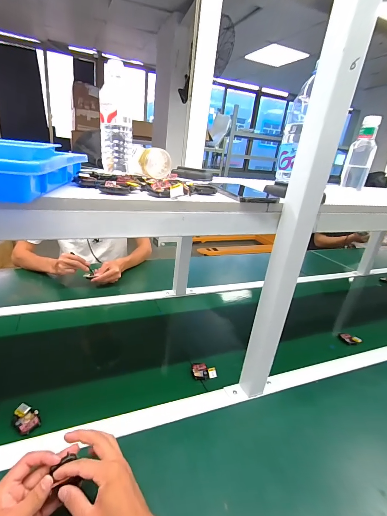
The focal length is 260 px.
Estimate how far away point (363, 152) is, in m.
0.753
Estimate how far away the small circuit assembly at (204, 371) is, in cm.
63.0
